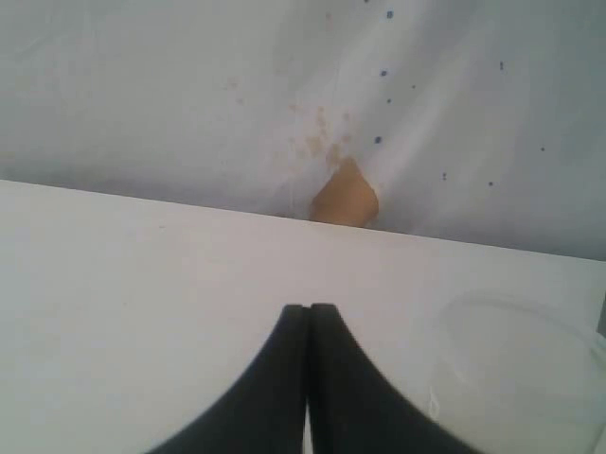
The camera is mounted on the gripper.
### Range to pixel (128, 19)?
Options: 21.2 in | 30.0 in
21.2 in

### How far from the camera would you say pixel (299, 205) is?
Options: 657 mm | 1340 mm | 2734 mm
657 mm

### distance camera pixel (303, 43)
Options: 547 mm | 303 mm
547 mm

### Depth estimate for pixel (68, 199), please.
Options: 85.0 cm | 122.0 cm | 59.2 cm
59.2 cm

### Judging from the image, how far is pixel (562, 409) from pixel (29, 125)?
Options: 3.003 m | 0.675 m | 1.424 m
0.675 m

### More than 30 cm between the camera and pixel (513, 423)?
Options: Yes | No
Yes

